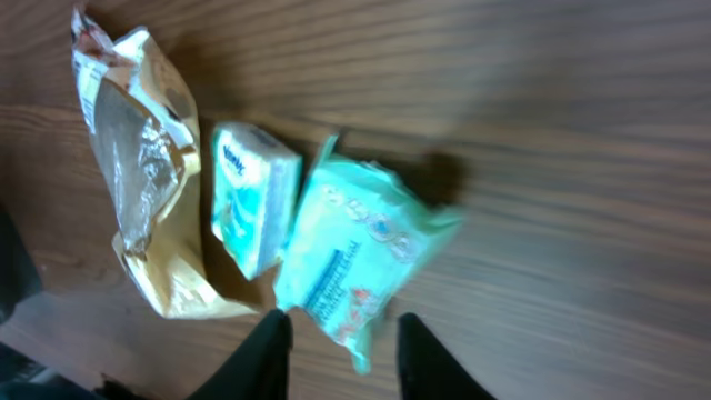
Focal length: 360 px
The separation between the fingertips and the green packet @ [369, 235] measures 9 centimeters.
